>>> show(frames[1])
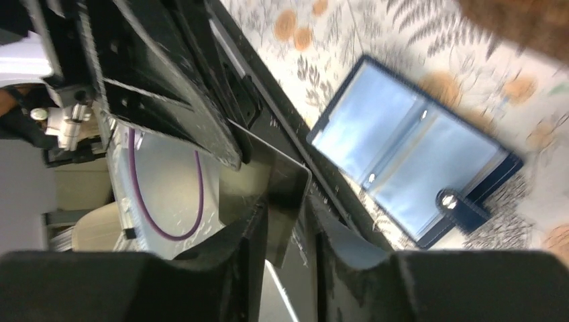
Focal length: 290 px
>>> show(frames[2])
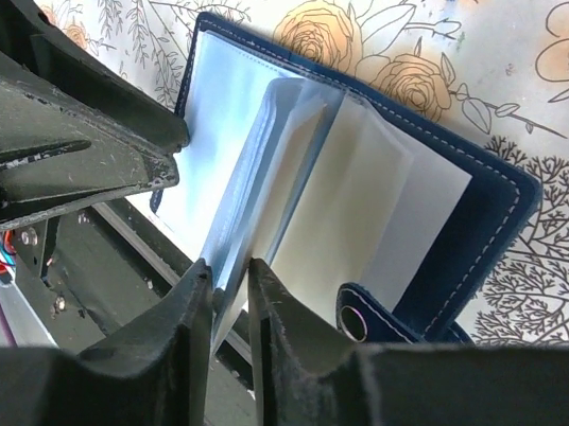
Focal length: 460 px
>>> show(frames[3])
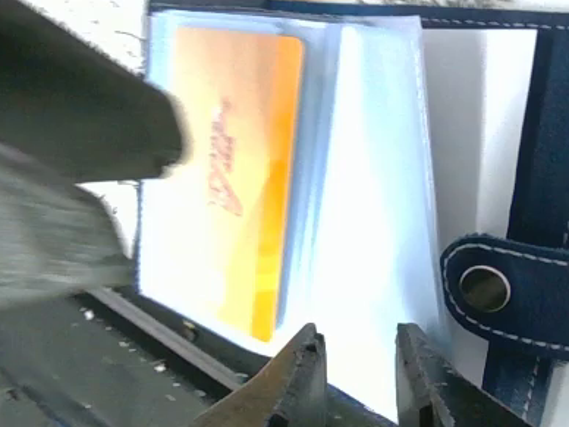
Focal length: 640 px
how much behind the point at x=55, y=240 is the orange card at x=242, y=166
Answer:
3.8 in
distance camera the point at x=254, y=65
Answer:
7.0 in
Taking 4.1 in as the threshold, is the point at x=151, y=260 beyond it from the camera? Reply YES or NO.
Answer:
YES
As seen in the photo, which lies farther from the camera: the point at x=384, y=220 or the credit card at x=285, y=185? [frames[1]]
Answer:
the point at x=384, y=220
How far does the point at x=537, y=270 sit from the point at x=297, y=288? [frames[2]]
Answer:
3.1 in
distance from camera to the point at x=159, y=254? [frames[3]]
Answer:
8.6 in
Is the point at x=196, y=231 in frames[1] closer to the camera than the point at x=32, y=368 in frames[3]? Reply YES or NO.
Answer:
NO
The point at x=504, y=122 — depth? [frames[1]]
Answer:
8.4 in
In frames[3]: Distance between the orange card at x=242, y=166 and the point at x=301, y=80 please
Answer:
1.3 in
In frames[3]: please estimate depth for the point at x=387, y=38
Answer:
5.8 in
